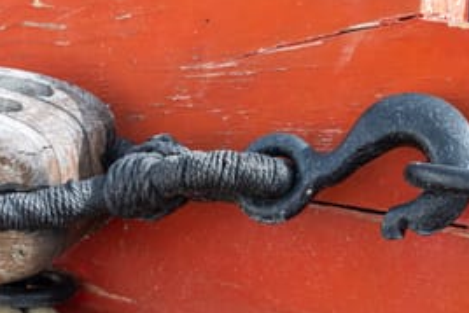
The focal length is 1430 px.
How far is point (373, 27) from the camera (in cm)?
108.1
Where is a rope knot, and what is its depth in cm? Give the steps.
Position in the image: (144, 180)
Edges: (119, 215), (174, 139)
Size in pixels = √((174 − 119)² + (215 − 139)²) = 94 px
Actual size ≈ 7.1 cm
Depth = focal length × actual size ÷ size in pixels = 1430 × 7.1 ÷ 94 = 108.0 cm
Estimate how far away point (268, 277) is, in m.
1.161
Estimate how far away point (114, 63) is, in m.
1.219
